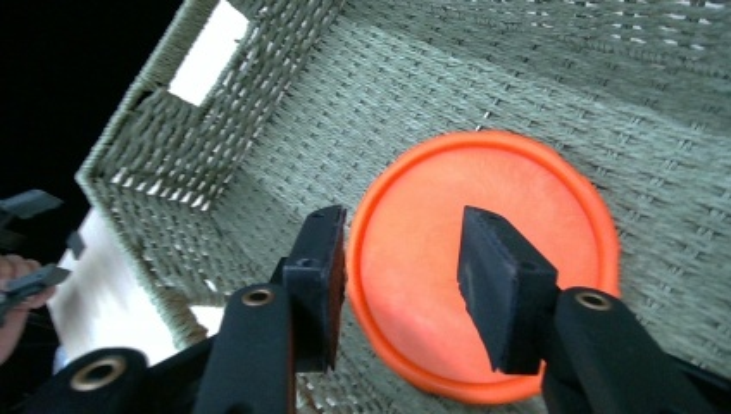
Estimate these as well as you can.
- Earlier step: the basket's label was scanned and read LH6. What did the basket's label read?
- LH6
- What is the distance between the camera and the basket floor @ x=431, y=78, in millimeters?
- The basket floor @ x=431, y=78 sits about 276 millimeters away.
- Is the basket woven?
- Yes, it is.
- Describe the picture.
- A black two-fingered gripper is positioned over a round orange disc lying in a grey-green woven basket.
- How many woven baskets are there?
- Just one
